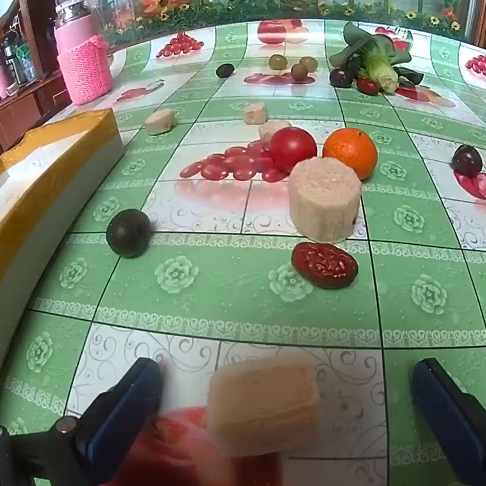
Look at the pink-sleeved jar near <83, 60>: is the tomato near <293, 149> to its left or its right in the photo?
Answer: right
which direction does the dark round fruit near <128, 233> need to be dragged to reach the pale sugarcane chunk near <264, 409>, right or left?
Answer: right
To end up at the plum near <467, 161>, should the pale sugarcane chunk near <264, 409> be nudged left or right?
Answer: right
